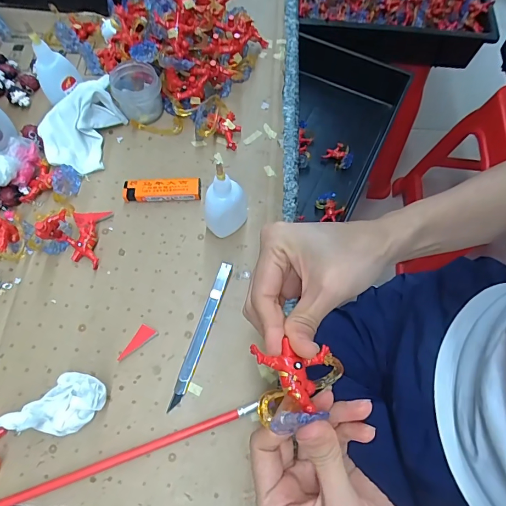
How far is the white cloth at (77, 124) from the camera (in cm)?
41.2
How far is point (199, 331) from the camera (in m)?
0.336
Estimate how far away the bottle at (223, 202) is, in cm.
34.7
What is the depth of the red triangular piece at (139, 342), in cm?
34.1
